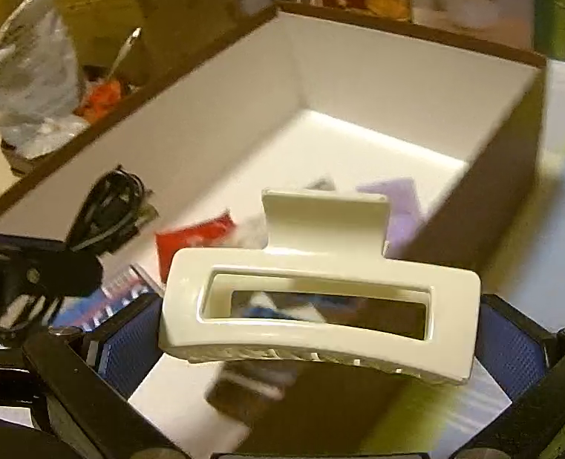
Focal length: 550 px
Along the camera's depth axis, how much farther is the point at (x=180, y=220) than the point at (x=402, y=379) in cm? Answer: 15.0 cm
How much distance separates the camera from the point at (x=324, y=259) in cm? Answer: 13.6 cm
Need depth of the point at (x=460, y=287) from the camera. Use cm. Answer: 12.6 cm
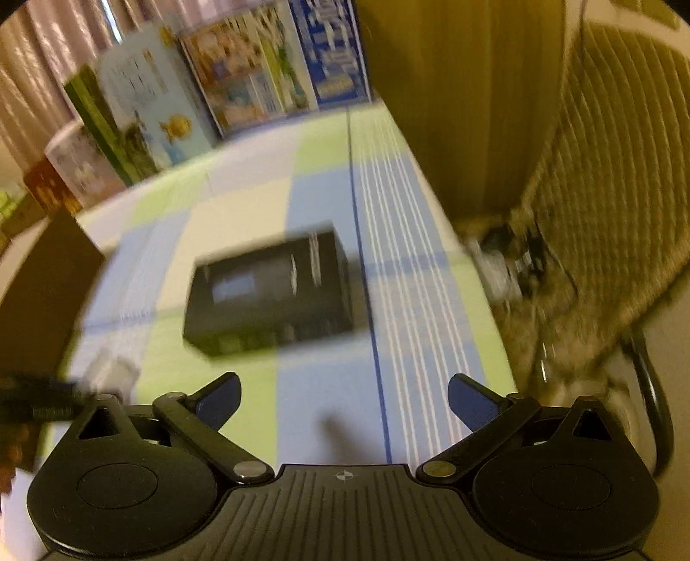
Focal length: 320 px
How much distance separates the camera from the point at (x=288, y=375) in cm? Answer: 23.4 cm
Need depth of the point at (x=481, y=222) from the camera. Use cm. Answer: 66.7 cm
